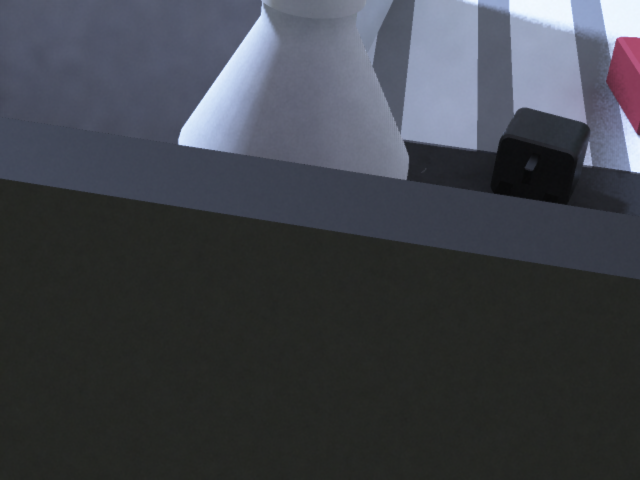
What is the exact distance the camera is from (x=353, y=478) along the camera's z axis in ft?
0.84

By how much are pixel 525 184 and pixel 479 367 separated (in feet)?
1.40

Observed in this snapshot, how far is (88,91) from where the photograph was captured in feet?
2.15

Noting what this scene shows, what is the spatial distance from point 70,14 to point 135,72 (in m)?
0.04

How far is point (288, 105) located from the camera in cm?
37.1

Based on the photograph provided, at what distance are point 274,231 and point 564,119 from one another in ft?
1.50

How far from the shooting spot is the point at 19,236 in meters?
0.23

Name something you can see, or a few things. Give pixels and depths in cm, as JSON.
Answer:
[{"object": "charger", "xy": [540, 157], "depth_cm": 64.5}]

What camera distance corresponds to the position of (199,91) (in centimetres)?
64.1

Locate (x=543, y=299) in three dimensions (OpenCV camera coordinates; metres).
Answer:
(0.037, 0.010, 0.229)

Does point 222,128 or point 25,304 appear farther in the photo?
point 222,128

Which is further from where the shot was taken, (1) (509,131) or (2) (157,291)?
(1) (509,131)

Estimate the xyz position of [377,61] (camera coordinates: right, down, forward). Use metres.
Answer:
(0.032, -0.099, 0.773)

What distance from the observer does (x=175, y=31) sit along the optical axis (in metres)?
0.63

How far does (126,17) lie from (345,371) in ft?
1.37

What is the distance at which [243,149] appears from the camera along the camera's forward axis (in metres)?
0.38

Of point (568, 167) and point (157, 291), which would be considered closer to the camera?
point (157, 291)

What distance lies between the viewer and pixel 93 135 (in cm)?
24.4
